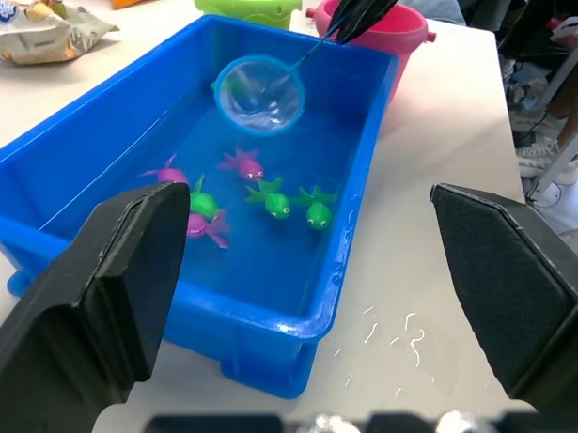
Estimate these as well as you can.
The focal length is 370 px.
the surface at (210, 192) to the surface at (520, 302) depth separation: 21.2 centimetres
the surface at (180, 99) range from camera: 33.6 centimetres
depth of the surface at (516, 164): 39.4 centimetres
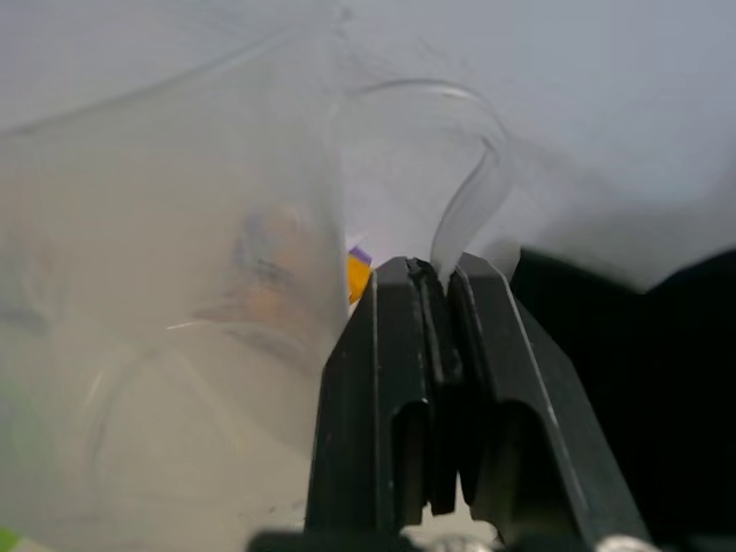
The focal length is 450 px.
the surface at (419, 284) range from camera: 7.6 centimetres
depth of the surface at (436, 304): 7.2 centimetres
